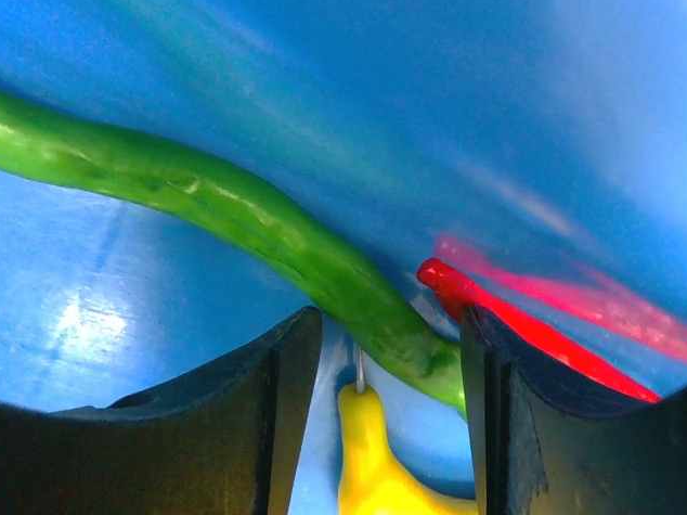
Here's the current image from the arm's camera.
Prompt: What lateral correction lines the TCP up with the red chili at (456,292) (meters)? Number only. Count right as positive.
Response: 0.023

Prompt: I want to know the distance between the gripper fingertips and the long green pepper. Give it in meters. Number only.
Response: 0.096

Prompt: how far forward along the tool axis is the red chili at (456,292) relative to the finger tips
Give it in meters. Number only.
Response: 0.012

